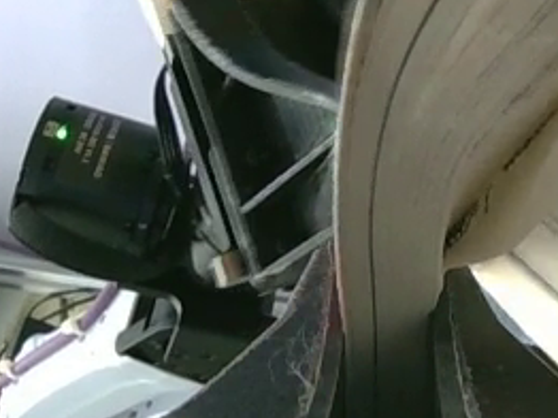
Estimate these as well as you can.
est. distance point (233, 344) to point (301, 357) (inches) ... 11.7
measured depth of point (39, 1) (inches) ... 28.5
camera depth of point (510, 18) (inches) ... 4.2
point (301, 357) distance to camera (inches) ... 3.8
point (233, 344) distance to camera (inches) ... 15.3
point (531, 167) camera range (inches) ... 5.2
